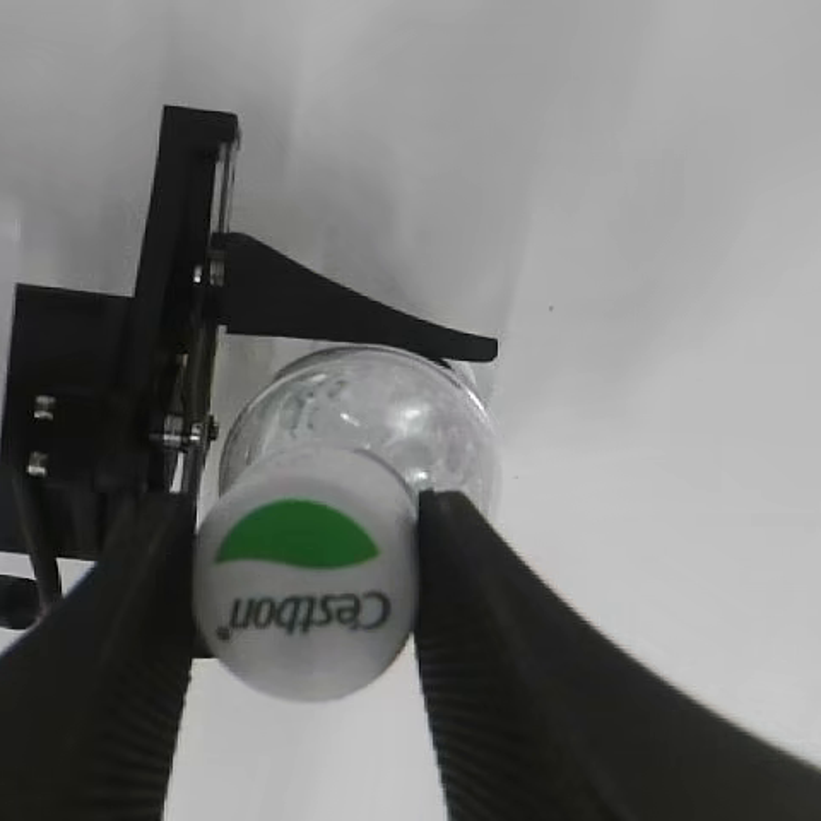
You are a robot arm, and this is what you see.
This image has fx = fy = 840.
Q: Estimate the white cap at (x=307, y=585)'s real width, not how big it looks in the image. Report lengths in meters.
A: 0.028 m
Q: Looking at this photo, what's the depth of the white cap at (x=307, y=585), in meters?
A: 0.104 m
